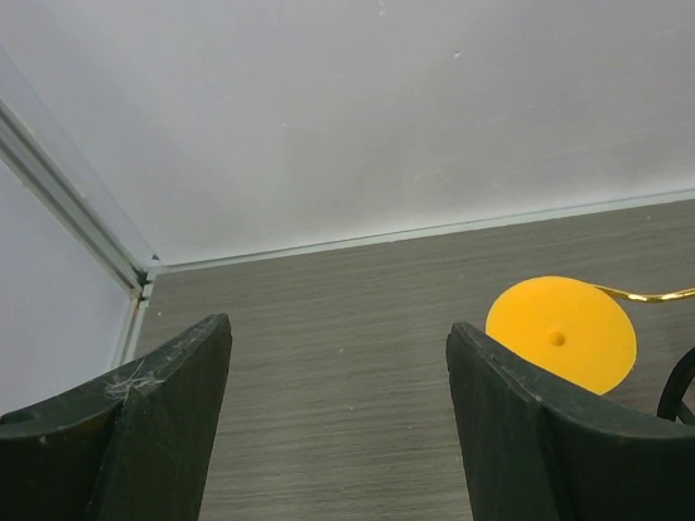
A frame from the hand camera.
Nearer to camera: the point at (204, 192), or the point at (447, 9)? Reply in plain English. The point at (204, 192) and the point at (447, 9) differ in depth, and the closer of them is the point at (447, 9).
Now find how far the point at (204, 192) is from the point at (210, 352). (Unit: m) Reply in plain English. The distance from the point at (210, 352) to the point at (204, 192) is 0.53 metres.
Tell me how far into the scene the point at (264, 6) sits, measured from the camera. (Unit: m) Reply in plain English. From where the picture was taken, the point at (264, 6) is about 0.46 metres away.
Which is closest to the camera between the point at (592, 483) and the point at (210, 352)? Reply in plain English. Out of the point at (592, 483) and the point at (210, 352), closest to the camera is the point at (592, 483).
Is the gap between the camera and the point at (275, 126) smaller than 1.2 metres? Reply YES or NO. YES.
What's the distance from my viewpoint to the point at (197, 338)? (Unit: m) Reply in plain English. Relative to the camera, the point at (197, 338) sits at a depth of 0.12 metres.
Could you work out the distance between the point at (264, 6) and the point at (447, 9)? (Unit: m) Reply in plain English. The estimated distance from the point at (447, 9) to the point at (264, 6) is 0.17 metres.
